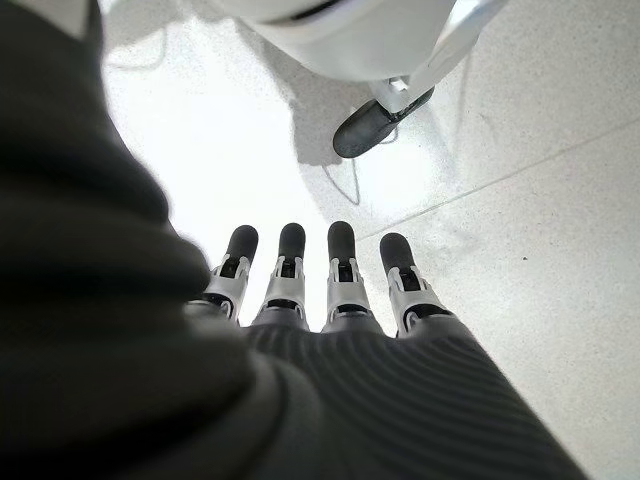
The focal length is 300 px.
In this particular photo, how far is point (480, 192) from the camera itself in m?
0.52

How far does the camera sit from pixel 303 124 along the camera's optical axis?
0.55 m

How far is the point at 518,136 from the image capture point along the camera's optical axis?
489 millimetres

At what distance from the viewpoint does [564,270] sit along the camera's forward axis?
52.1 cm

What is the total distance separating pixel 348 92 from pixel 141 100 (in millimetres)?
406

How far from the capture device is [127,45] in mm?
575

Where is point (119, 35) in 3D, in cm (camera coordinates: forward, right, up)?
(57.4, -33.8, 39.5)

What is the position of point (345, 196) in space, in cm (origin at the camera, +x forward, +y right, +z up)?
(56.7, 9.7, 8.4)

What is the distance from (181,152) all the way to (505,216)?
2.028ft

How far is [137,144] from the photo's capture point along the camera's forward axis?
0.62 metres

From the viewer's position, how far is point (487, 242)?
1.768 feet

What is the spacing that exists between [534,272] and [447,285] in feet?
0.48

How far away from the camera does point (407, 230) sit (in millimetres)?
562

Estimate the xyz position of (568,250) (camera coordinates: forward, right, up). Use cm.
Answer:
(51.2, 47.3, -1.8)

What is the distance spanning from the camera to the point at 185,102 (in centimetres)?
57.9

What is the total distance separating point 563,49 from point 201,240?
703 mm

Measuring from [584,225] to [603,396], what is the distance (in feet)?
1.13

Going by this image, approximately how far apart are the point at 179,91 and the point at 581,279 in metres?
0.81
